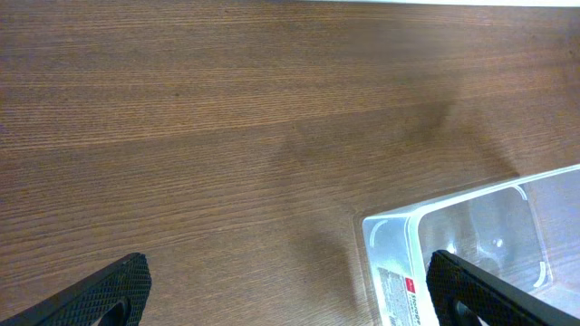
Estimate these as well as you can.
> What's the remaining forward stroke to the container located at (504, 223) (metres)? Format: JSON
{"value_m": 0.26}
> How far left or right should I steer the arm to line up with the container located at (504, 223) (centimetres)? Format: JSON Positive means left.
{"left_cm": -30}
